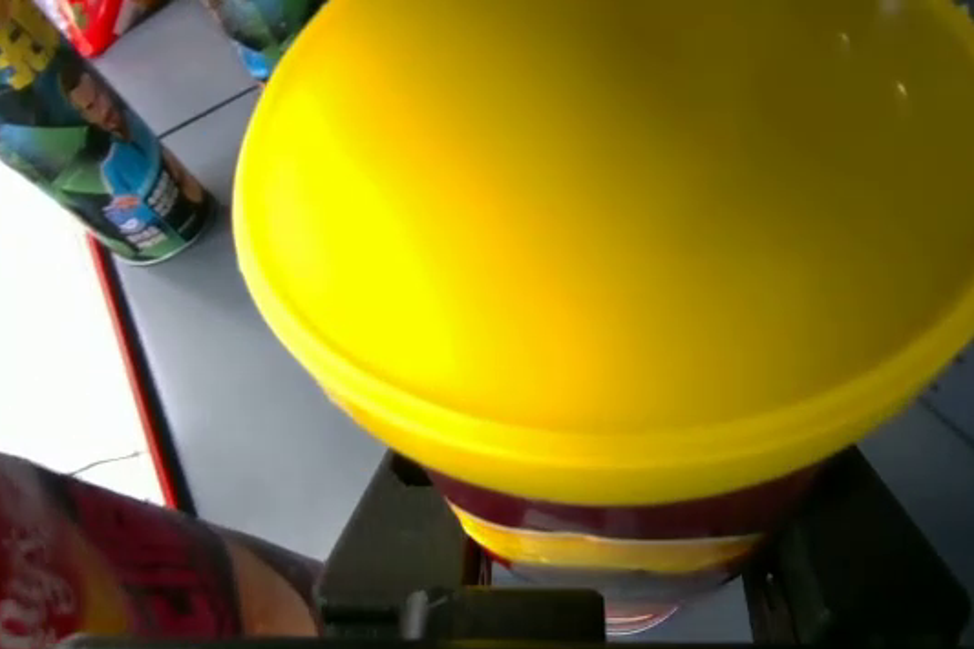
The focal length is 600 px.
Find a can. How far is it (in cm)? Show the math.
Pixel: (55, 125)
Edges: (25, 175), (114, 91)
Apparent span = √((114 - 25)² + (175 - 91)²) = 122 px
Physical span ≈ 5.9 cm
Distance from the camera = focal length × physical span / apparent span = 600 × 5.9 / 122 = 29.0 cm
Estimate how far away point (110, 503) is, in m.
0.13
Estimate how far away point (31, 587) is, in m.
0.10
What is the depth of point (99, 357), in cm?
34.0
